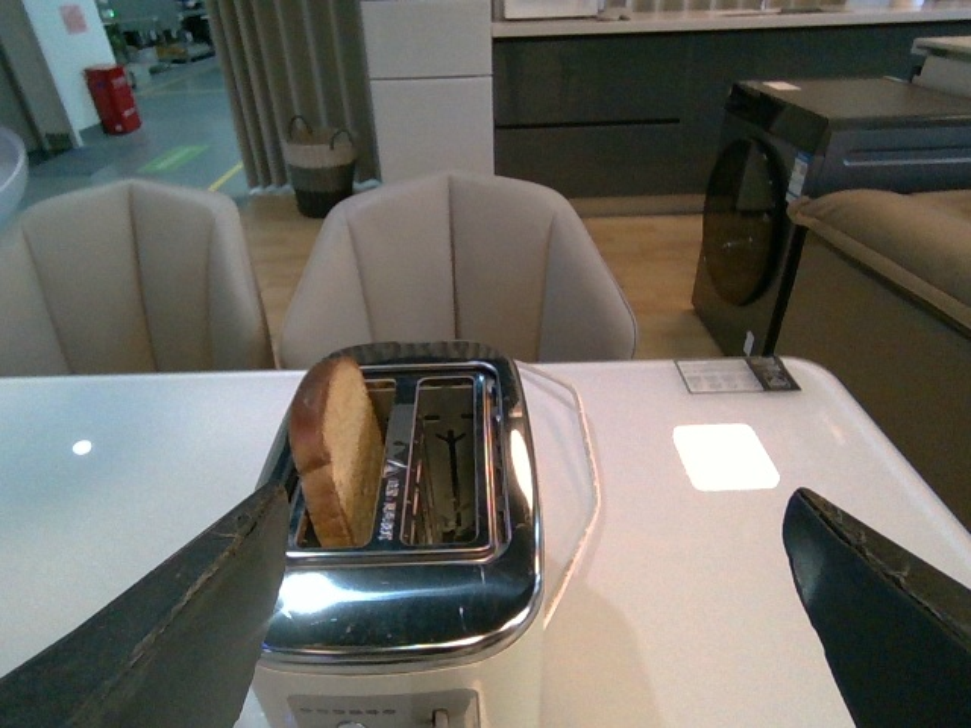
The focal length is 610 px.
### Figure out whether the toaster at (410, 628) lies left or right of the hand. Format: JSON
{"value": "left"}

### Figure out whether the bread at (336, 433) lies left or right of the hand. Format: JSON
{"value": "left"}

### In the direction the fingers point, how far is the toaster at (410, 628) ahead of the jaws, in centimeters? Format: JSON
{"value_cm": 8.7}

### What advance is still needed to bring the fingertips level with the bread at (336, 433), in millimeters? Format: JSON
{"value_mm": 182}

